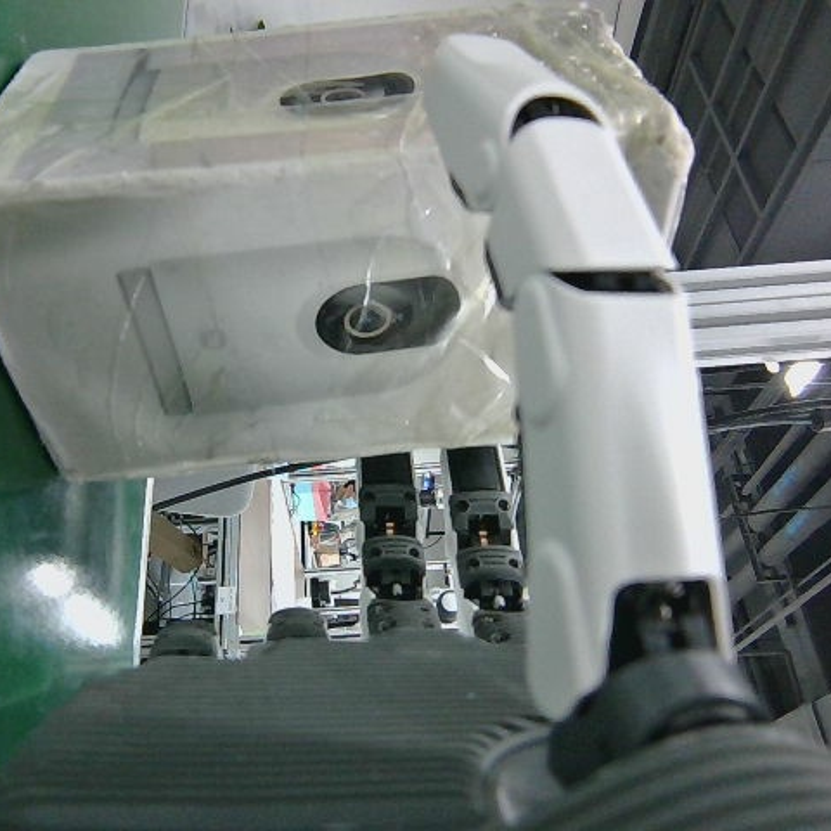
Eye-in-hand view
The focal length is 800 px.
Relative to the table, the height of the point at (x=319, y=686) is 7 centimetres.
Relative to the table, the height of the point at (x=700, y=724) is 10 centimetres.
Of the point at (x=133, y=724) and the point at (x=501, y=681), the point at (x=501, y=681) is higher.
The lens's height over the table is 8 centimetres.
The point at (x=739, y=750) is 11 centimetres above the table.
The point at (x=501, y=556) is 11 centimetres above the table.
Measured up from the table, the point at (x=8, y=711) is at 0 centimetres.
